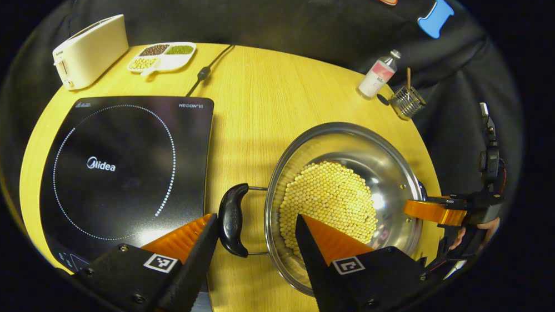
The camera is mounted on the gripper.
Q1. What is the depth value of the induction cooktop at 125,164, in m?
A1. 0.145 meters

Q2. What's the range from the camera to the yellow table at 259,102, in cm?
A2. 31.7 centimeters

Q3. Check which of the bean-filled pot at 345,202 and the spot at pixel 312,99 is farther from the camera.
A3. The spot at pixel 312,99

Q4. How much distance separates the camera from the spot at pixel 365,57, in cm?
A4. 46.6 centimeters

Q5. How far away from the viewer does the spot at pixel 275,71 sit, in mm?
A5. 382 millimeters

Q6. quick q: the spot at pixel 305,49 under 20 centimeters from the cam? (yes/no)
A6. No

